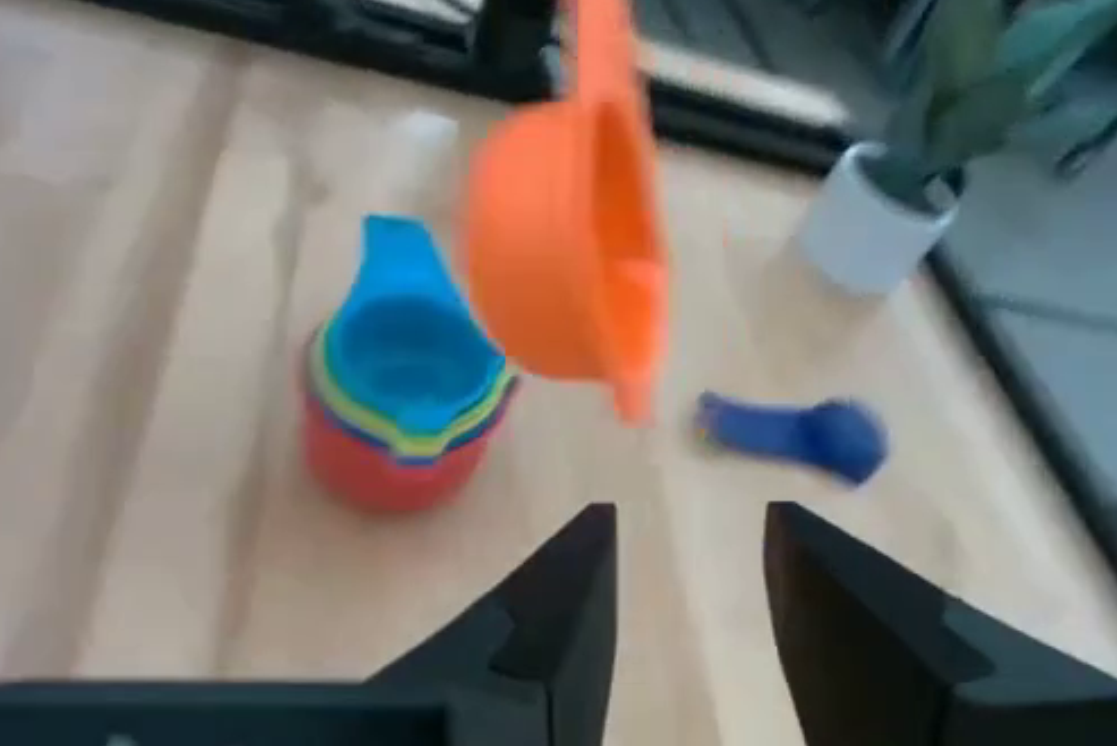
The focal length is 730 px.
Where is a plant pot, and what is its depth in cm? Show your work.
Pixel: (868, 234)
Edge pixels: (820, 192), (926, 253)
Apparent size = sqrt((926 - 820)^2 + (253 - 192)^2) = 122 px
Physical size: about 8.9 cm
Distance from the camera = focal length * physical size / apparent size = 730 * 8.9 / 122 = 53.3 cm
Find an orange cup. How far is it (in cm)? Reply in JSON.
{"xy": [560, 221], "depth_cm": 11.8}
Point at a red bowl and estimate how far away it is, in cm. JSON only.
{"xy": [384, 484], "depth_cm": 27.9}
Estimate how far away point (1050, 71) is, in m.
0.447
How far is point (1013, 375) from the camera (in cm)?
53.9
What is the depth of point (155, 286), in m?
0.345
